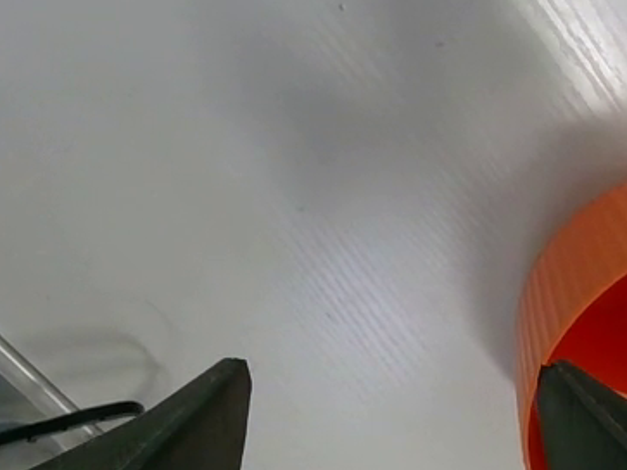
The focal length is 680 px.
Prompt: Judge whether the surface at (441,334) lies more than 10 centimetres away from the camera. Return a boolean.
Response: True

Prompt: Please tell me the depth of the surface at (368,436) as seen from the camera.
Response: Approximately 33.6 centimetres.

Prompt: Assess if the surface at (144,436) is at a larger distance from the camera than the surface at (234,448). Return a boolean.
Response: False

